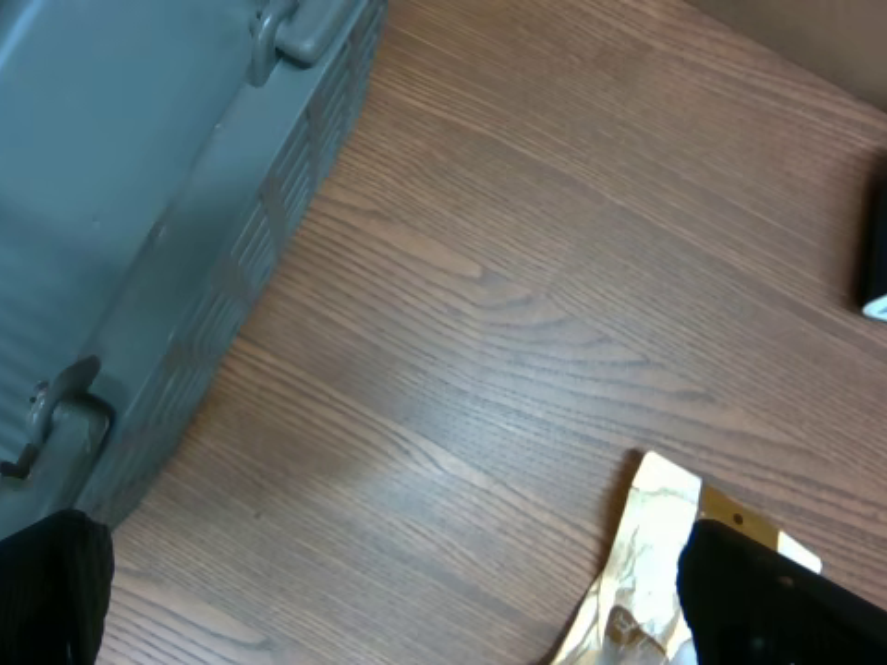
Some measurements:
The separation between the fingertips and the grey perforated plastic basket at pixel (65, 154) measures 39.5 centimetres.
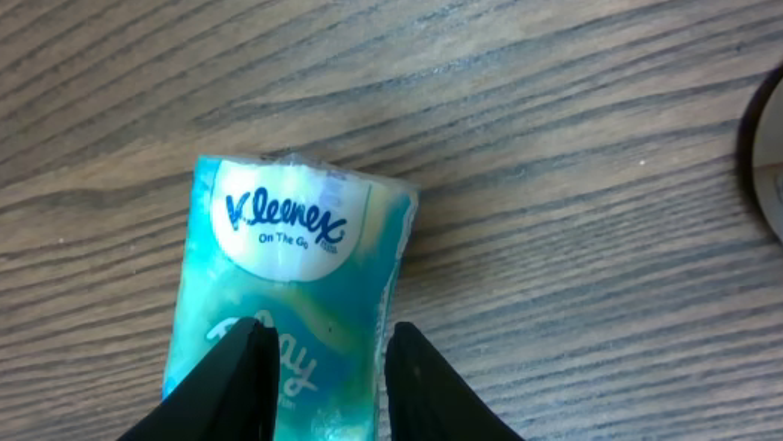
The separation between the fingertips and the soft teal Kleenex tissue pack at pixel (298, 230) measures 2.3 centimetres.
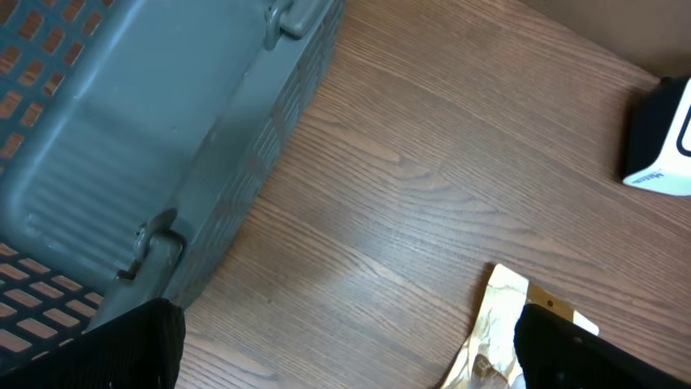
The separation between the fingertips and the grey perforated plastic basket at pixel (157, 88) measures 39.6 centimetres.
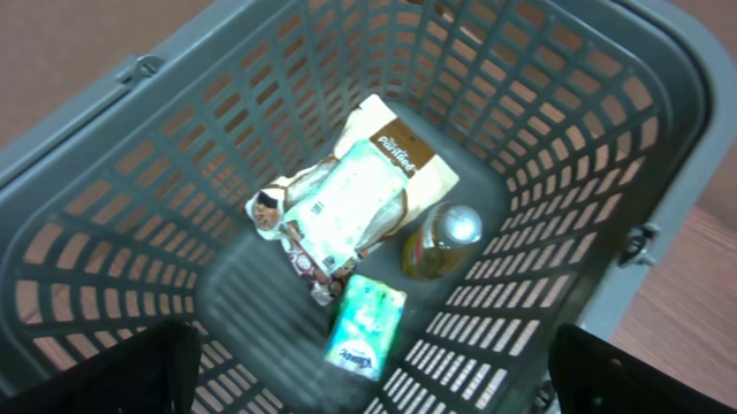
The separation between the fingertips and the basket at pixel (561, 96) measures 32.1 centimetres.
